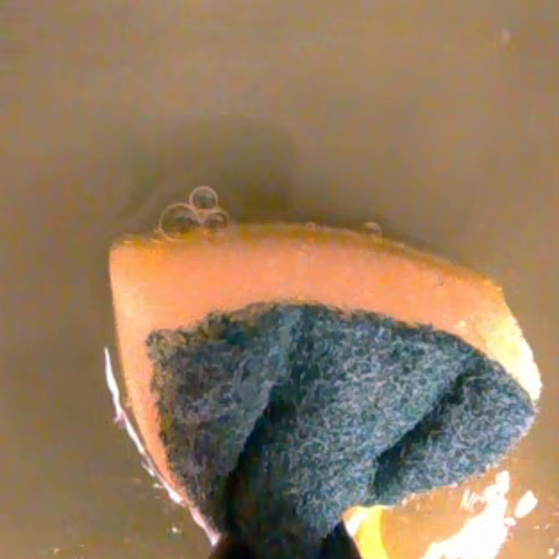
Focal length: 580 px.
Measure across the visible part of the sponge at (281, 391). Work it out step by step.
True span ≈ 5.5 cm
Opposite edges: (157, 474), (463, 270)
Span in the image = sqrt((463 - 157)^2 + (474 - 270)^2) = 368 px
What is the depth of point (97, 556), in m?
0.094
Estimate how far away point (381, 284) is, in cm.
8.1
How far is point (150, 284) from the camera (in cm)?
7.8
